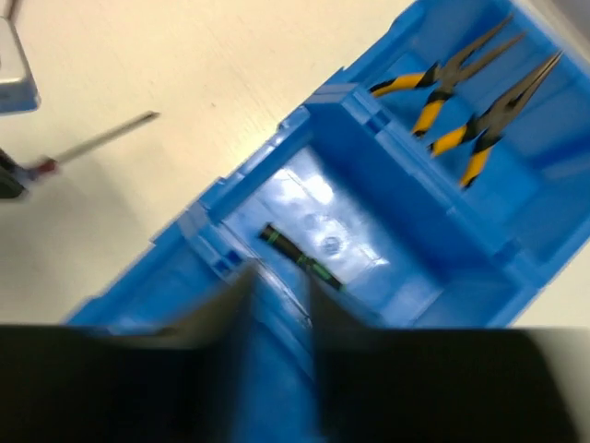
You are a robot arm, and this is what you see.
Looking at the image, the pliers near [454, 73] is positioned relative to the blue bin near [427, 253] in this vertical direction: up.
The sideways direction that takes the gripper away from the pliers near [454, 73] is left.
To reach the horizontal middle of the picture, the blue bin near [427, 253] must slide left.
